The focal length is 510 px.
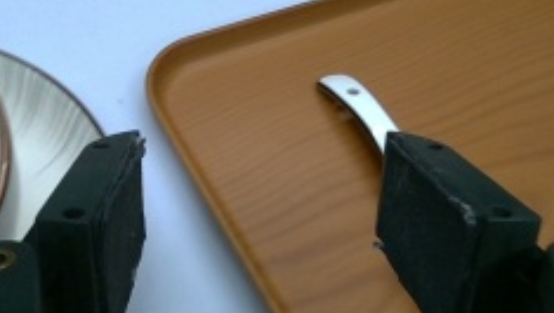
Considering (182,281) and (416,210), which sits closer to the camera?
(416,210)

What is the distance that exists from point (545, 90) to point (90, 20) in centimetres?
23.6

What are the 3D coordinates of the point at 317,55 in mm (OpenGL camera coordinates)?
(19, 51, -260)

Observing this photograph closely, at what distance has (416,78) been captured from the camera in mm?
266

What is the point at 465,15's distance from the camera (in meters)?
0.307

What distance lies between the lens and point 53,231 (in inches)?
2.82

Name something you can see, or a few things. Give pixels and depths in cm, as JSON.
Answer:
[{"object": "plate", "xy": [38, 130], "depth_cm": 19.0}, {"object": "white ceramic spoon", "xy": [354, 104], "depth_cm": 23.3}]

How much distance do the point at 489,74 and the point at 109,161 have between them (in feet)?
0.785

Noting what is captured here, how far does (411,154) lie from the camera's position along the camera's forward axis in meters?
0.101

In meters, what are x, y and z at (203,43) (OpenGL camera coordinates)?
(-0.035, 0.053, -0.240)

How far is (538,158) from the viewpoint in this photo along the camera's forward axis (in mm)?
250

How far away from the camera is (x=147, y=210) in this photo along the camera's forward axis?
196mm

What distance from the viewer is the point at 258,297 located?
0.607 feet

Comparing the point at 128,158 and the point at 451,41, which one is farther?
the point at 451,41

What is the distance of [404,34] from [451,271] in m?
0.221

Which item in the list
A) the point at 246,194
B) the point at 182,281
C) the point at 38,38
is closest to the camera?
the point at 182,281

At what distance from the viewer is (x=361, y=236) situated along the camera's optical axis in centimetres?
20.4

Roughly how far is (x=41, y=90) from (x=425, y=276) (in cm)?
15.6
